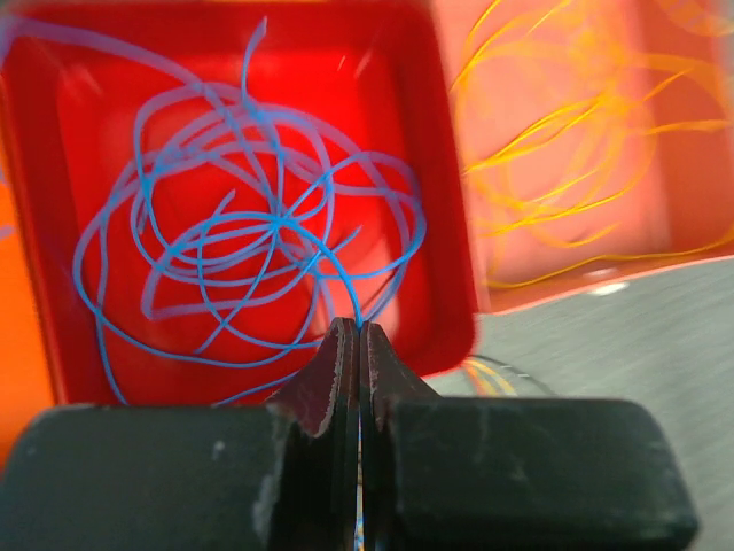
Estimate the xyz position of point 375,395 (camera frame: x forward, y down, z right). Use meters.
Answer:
(0.084, 0.022, 0.001)

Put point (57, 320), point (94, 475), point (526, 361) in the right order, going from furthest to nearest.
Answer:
point (526, 361)
point (57, 320)
point (94, 475)

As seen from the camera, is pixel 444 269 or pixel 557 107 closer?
pixel 444 269

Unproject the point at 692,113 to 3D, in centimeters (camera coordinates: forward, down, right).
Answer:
(28.5, -10.6, 20.8)

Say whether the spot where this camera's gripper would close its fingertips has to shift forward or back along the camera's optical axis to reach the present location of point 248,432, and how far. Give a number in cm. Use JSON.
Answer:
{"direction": "back", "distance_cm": 11.6}

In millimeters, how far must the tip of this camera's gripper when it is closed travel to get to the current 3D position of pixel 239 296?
116

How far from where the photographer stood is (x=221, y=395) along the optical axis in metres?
0.241

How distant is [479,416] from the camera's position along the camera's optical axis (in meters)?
0.034

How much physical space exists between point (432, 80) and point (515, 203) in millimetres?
103

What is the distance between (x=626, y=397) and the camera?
314 millimetres

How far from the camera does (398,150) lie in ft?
0.878

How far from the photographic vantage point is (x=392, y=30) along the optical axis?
236 mm

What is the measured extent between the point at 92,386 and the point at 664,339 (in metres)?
0.360

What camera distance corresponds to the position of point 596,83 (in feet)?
1.004

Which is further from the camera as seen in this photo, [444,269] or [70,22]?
[444,269]

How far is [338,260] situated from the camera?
0.849 feet

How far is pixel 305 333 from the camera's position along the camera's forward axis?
253mm

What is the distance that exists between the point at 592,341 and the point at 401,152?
18.2 centimetres

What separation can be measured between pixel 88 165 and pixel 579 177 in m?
0.295

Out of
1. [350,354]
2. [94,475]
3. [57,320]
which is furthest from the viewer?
[57,320]

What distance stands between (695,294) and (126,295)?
0.380m

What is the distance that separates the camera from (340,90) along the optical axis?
25.9 centimetres

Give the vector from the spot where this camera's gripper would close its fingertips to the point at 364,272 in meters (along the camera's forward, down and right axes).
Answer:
(0.113, -0.021, 0.001)

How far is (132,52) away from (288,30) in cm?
7.8

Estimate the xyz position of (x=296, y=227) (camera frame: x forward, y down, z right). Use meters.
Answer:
(0.252, -0.028, -0.040)

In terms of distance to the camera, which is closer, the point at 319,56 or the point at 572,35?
the point at 319,56

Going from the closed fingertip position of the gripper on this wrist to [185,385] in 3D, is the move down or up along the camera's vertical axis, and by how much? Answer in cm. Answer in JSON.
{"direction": "down", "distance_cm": 3.8}
